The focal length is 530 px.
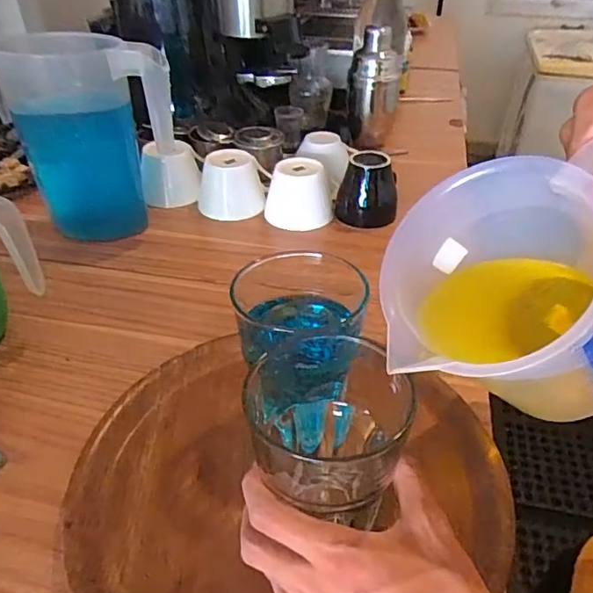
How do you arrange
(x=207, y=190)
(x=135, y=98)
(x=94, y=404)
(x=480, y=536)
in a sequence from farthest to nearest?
(x=207, y=190) > (x=135, y=98) > (x=94, y=404) > (x=480, y=536)

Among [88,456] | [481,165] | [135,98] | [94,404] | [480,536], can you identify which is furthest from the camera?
[135,98]

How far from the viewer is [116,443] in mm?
392

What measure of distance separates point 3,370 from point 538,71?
2.080m

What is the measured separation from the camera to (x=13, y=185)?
28.22 inches

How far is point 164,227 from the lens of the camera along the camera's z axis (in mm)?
668

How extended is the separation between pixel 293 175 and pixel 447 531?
1.561ft

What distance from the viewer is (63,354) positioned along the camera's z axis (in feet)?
1.585

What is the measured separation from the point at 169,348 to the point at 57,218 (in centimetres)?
28.4

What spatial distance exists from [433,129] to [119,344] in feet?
2.264

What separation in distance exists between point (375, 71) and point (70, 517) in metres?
0.702

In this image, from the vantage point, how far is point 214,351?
465 millimetres

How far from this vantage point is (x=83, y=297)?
549 mm

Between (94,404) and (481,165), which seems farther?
(94,404)

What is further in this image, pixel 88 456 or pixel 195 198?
pixel 195 198

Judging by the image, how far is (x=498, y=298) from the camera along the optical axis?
388 millimetres

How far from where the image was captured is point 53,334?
1.653ft

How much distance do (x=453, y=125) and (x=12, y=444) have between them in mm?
840

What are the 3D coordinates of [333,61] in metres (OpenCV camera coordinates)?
(0.066, -0.417, 0.949)

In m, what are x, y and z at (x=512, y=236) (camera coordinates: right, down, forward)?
(0.136, -0.038, 0.333)

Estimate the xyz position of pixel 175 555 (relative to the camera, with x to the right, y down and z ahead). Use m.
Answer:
(-0.077, 0.165, 0.331)

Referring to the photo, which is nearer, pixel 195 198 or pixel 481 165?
pixel 481 165

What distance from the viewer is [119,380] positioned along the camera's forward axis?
18.06 inches
